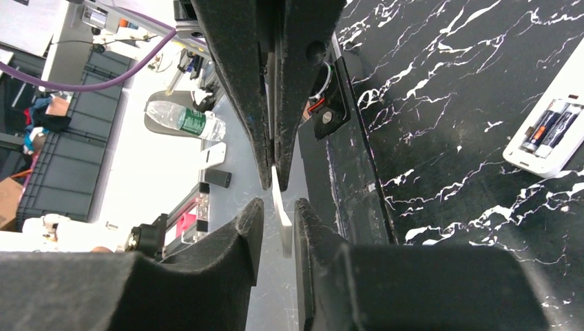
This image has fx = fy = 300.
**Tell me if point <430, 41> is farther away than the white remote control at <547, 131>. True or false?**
true

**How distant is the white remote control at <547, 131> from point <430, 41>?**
about 18.2 cm

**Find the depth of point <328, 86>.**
about 48.6 cm

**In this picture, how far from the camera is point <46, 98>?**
about 201.3 cm

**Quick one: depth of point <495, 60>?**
about 29.1 cm

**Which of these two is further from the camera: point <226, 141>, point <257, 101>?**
point <226, 141>

